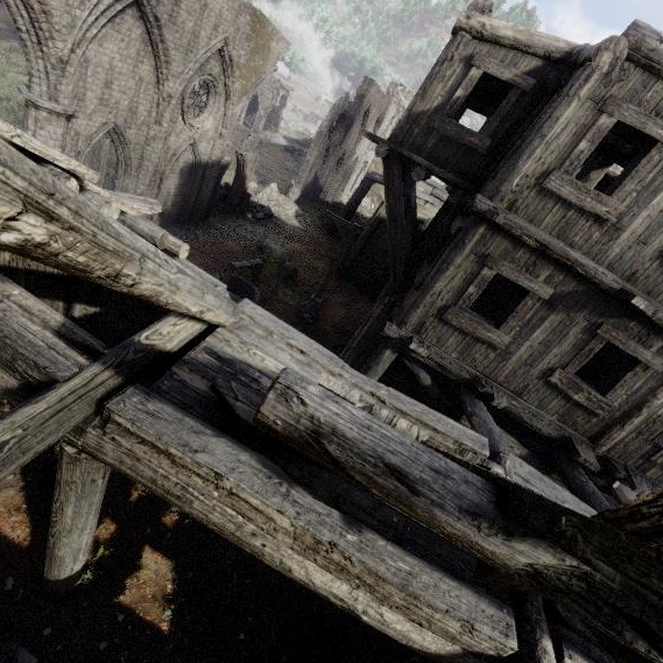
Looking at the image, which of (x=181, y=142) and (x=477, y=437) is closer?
(x=477, y=437)

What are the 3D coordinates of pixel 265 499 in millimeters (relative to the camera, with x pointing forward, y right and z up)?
(3256, -598, -1507)

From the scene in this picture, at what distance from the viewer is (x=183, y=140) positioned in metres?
15.8

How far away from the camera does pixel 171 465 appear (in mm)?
3403

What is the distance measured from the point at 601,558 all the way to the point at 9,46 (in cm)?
4361

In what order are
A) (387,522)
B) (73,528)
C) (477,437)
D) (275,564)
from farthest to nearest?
(477,437) > (73,528) > (387,522) > (275,564)

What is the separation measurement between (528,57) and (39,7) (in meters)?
11.2

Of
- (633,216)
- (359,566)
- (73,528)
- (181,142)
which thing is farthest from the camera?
(181,142)

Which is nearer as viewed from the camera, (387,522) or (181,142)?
(387,522)

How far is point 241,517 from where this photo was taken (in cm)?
345

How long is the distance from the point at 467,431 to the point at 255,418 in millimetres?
5142

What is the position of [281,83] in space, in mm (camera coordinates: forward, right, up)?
(42932, -5708, 27730)

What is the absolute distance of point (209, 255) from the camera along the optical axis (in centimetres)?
1748

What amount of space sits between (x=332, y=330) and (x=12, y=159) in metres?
16.0

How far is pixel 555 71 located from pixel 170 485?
986cm

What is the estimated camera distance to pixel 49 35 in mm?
9514

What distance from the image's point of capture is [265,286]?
17693mm

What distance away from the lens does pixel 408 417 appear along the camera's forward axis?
17.8 ft

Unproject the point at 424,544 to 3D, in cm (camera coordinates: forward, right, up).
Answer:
(382, 97, -223)

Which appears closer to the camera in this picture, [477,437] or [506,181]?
[477,437]

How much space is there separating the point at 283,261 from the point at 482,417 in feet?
51.6

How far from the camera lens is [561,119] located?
6.12 meters

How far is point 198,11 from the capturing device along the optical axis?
42.2 ft
